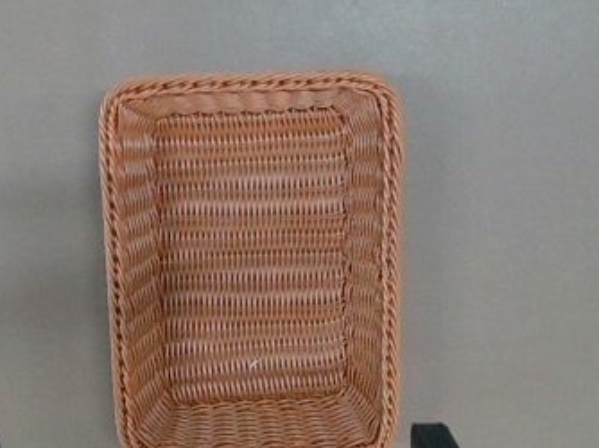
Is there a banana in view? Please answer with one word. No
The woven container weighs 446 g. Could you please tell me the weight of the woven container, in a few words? It weighs 446 g.
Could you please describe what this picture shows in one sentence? The picture shows an empty brown woven basket seen from above on a plain grey surface, with a small part of a dark object at the bottom edge.
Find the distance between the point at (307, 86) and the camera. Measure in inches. 21.3
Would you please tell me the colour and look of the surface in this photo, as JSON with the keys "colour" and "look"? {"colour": "grey", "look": "plain and smooth"}
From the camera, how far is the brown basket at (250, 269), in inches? 24.8
